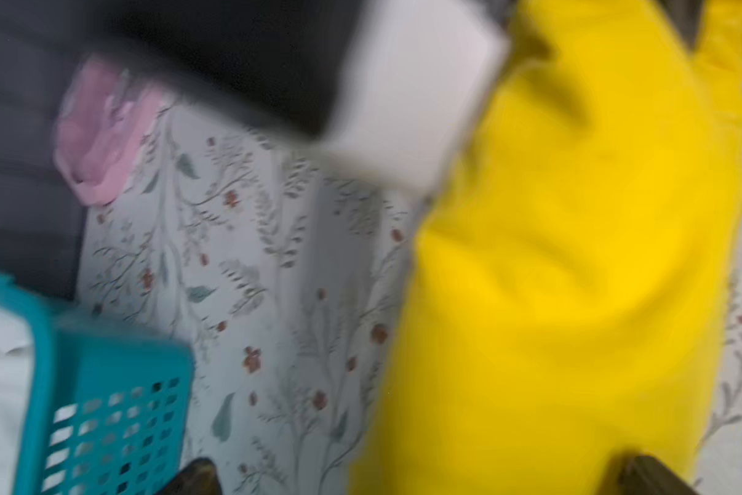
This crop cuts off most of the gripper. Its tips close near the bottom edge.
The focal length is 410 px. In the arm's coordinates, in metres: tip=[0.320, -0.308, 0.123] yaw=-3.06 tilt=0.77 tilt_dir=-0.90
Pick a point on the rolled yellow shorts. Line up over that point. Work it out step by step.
Rolled yellow shorts: at (562, 290)
Spot straight below the gripper: (532, 392)
Offset right in the picture ≈ 0.033 m
Offset up in the picture ≈ 0.039 m
Picture right, in the arm's axes = (cos(yaw), sin(yaw)) = (cos(-3.06), sin(-3.06)) = (-0.997, -0.082)
Picture up, in the arm's axes = (-sin(yaw), cos(yaw)) = (0.082, -0.997)
Move = offset right × picture right + offset up × picture up = 0.033 × (-0.997, -0.082) + 0.039 × (0.082, -0.997) = (-0.030, -0.042) m
New position = tip + move = (0.320, -0.308) + (-0.030, -0.042) = (0.290, -0.350) m
Distance to move = √((-0.030)² + (-0.042)²) = 0.052 m
Lined up already (within 0.02 m)? 0.052 ≥ 0.02, so no
